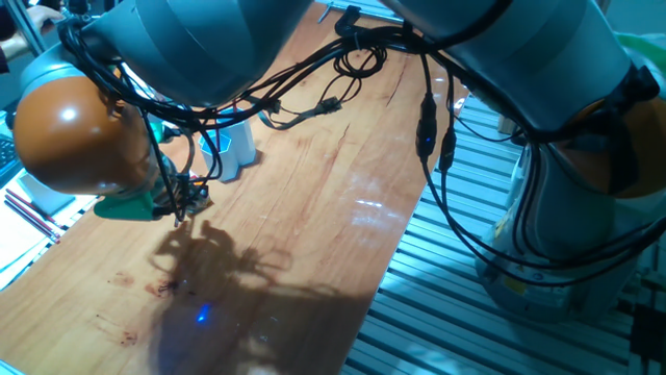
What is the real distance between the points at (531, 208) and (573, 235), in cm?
6.5
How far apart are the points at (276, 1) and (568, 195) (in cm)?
47.1
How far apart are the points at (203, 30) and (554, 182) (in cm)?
50.3
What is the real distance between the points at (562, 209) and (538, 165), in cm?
6.9
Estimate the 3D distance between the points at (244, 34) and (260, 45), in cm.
2.1
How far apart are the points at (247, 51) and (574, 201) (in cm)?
48.6
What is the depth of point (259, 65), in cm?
45.5
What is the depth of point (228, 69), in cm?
43.8
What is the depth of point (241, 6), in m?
0.412
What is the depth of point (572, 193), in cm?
65.6
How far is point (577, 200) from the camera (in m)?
0.654
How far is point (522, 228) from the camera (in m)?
0.693
